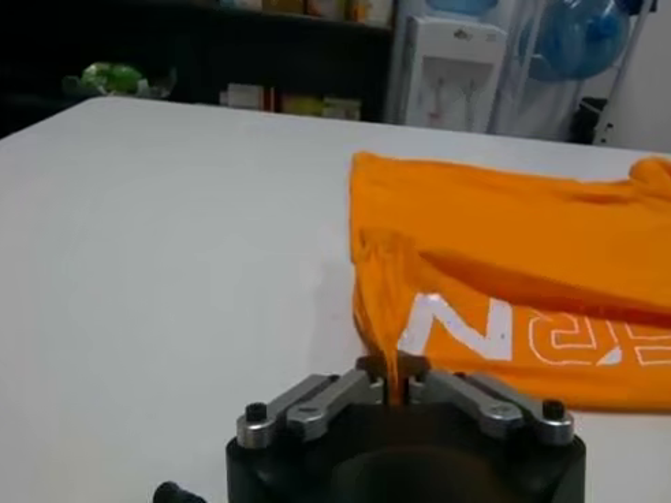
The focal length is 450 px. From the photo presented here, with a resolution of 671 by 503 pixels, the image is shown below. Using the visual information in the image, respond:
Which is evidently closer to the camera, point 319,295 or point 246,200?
point 319,295

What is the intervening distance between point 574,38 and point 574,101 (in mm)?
508

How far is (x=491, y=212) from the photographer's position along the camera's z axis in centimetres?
39.3

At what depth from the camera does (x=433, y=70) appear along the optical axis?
1.465 meters

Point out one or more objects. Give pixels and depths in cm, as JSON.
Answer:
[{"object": "T-shirt", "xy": [585, 275], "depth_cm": 30.8}]

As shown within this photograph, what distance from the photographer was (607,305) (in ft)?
0.886

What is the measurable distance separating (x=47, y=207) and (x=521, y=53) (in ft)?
5.427

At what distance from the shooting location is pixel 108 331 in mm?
236

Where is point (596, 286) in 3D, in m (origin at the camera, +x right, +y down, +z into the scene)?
(0.178, 0.024, 0.292)

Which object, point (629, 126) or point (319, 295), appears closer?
point (319, 295)

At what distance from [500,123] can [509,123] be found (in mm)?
34

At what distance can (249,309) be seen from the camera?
0.845ft

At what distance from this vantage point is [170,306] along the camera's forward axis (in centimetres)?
25.5

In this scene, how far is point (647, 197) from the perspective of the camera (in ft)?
1.457

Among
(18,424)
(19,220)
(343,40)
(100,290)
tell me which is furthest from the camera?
(343,40)

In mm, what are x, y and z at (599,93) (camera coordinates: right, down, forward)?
(1109, -663, 1801)

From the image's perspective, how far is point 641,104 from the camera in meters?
1.828

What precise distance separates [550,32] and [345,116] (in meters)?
0.781
